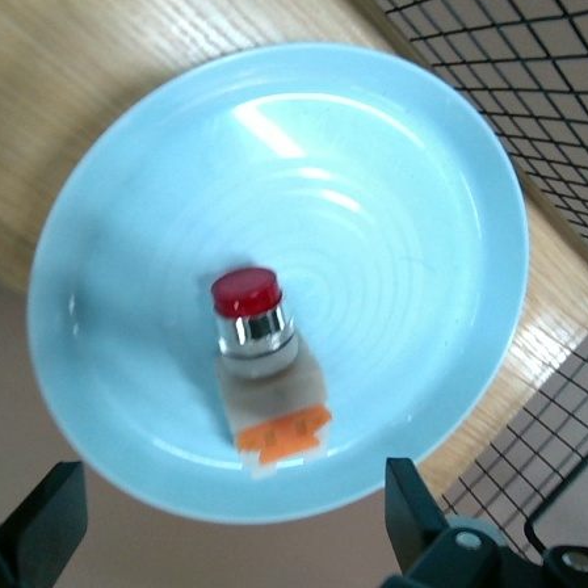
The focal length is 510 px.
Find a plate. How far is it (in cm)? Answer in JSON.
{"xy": [410, 219], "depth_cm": 19.9}
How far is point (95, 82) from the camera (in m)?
0.16
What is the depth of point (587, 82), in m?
0.13
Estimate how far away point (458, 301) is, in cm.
21.8
